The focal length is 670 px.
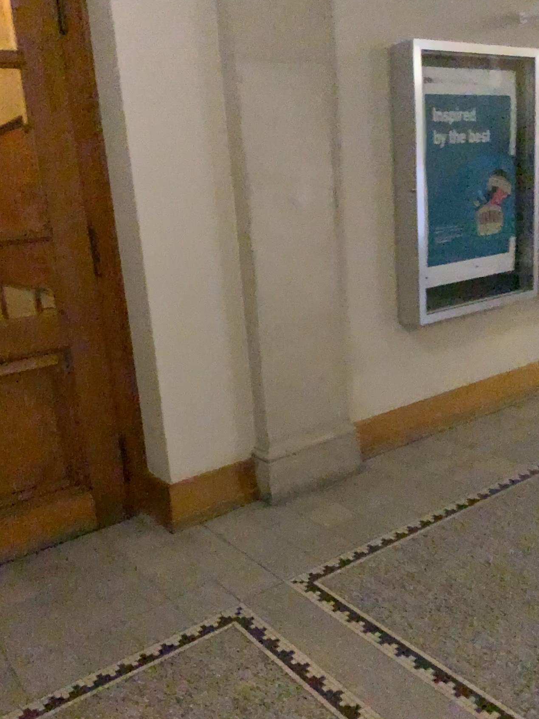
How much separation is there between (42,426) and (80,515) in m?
0.49

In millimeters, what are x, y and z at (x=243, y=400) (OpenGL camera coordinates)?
(-130, -204, -3352)

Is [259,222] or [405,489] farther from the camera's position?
[405,489]

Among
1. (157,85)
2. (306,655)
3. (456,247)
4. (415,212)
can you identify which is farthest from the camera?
(456,247)

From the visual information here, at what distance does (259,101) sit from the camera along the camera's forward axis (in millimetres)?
3013

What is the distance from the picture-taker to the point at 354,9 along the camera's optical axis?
11.1ft

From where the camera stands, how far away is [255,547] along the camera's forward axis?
9.75 feet

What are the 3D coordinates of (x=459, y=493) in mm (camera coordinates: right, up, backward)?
(933, -655, -3311)

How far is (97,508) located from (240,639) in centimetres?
118

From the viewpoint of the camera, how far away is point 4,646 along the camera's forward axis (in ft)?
7.95

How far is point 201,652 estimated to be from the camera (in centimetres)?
231

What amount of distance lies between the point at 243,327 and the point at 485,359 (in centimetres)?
190

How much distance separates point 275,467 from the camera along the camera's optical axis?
336cm

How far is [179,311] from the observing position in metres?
3.07

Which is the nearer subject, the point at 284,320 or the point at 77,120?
the point at 77,120

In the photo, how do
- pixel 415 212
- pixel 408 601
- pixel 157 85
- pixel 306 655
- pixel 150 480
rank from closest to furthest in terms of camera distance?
pixel 306 655, pixel 408 601, pixel 157 85, pixel 150 480, pixel 415 212

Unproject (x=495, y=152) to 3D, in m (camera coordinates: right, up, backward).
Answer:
(1.36, 1.25, -4.05)

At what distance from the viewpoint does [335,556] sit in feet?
9.30

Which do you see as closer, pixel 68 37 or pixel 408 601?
pixel 408 601

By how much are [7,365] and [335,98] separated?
203 cm

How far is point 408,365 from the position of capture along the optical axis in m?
4.00

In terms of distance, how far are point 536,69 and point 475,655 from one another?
3.50 meters

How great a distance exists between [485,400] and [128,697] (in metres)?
3.05
